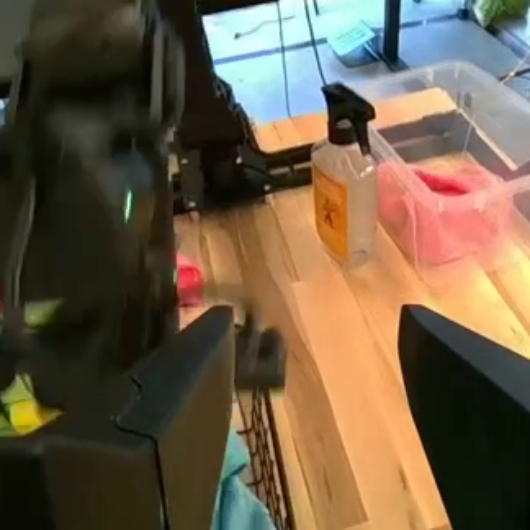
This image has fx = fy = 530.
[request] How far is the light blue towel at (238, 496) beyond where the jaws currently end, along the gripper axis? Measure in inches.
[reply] about 9 in
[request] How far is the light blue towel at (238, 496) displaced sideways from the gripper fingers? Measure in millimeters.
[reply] left by 40 mm
